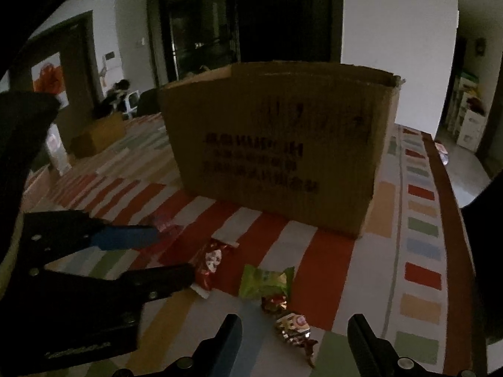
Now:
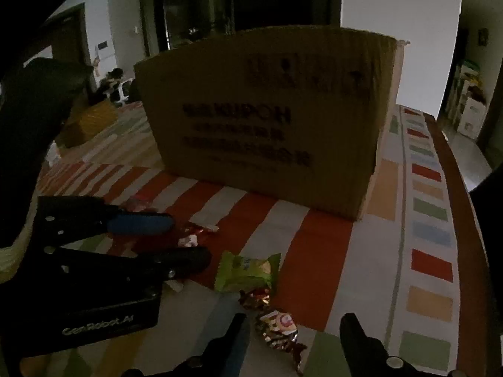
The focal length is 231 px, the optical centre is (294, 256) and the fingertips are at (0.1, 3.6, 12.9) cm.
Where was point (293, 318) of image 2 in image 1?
[306, 319]
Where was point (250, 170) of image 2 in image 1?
[264, 194]
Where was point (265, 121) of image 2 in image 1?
[281, 154]
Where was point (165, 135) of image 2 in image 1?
[187, 158]
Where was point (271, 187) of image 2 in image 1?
[282, 209]
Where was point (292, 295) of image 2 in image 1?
[304, 301]
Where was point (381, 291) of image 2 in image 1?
[379, 297]
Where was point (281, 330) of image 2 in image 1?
[297, 328]
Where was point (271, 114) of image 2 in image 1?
[285, 148]
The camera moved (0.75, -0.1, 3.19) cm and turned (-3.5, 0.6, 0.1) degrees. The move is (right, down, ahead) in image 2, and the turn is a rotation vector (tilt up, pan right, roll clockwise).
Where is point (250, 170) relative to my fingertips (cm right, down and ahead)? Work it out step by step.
In image 1: (264, 194)
Lens distortion: too large to triangulate
Estimated depth: about 19.1 cm
Right of the camera: about -3.9 cm
Down from the camera: about -7.6 cm
From the fingertips = (right, down, depth) - fingertips = (-3.9, -7.6, 19.1) - (0.1, 3.6, 12.9) = (-4.0, -11.2, 6.2) cm
Is that point where the fingertips would close? no
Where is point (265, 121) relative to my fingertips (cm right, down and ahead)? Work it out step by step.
In image 1: (281, 154)
Lens distortion: too large to triangulate
Estimated depth: about 14.3 cm
Right of the camera: about -2.1 cm
Down from the camera: about -9.6 cm
From the fingertips = (right, down, depth) - fingertips = (-2.1, -9.6, 14.3) - (0.1, 3.6, 12.9) = (-2.2, -13.2, 1.4) cm
Is that point where the fingertips would close? no
